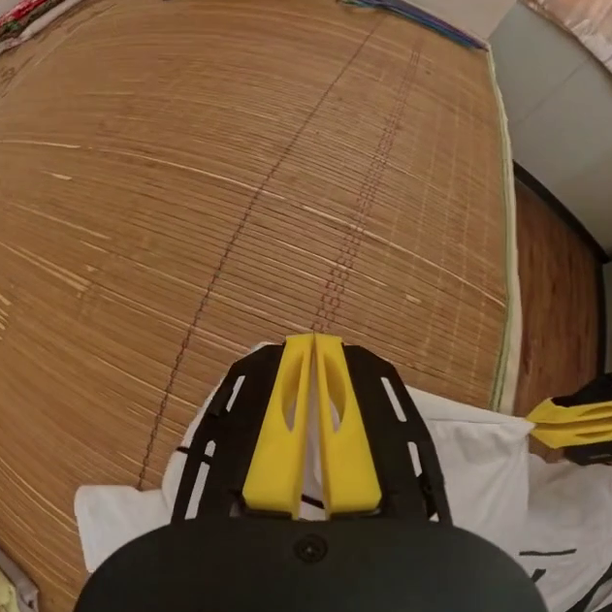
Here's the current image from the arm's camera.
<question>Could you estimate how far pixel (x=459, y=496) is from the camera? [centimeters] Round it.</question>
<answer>17</answer>
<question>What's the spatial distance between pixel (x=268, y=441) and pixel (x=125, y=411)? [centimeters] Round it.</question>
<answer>17</answer>
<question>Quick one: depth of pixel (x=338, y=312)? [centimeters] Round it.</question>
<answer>21</answer>
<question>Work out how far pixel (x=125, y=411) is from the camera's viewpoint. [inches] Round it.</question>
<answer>7</answer>
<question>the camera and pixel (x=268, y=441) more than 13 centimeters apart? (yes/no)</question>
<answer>No</answer>
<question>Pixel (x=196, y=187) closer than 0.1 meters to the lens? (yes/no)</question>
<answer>No</answer>
